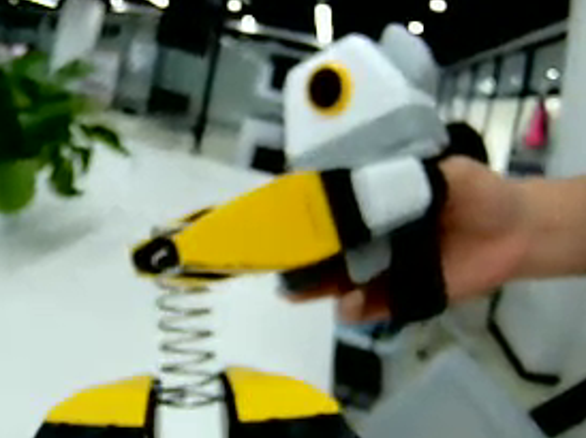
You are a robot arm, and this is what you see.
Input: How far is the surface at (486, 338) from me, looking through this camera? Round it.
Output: Somewhere near 2.55 m.
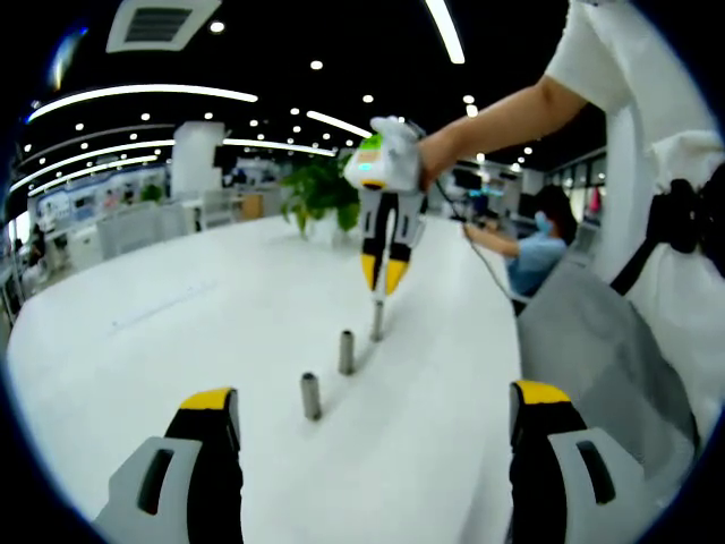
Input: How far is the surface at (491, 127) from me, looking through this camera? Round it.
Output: Somewhere near 0.25 m.
